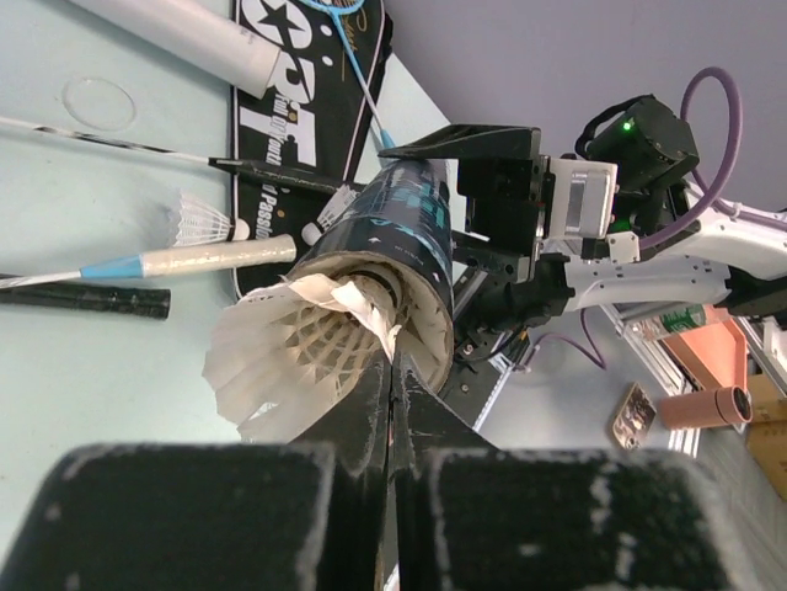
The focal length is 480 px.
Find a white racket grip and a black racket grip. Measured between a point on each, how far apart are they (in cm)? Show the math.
White racket grip: at (228, 255), depth ≈ 49.1 cm
Black racket grip: at (67, 296), depth ≈ 41.2 cm
Difference in the image plane ≈ 12.1 cm
Depth difference = 49.1 - 41.2 = 7.9 cm
Distance = √(difference in the image plane² + depth difference²) = √(12.1² + 7.9²) = 14.5 cm
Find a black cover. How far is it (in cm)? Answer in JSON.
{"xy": [326, 117], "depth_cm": 66.6}
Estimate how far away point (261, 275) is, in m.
0.53
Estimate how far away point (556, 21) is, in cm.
72.8
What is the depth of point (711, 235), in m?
0.46
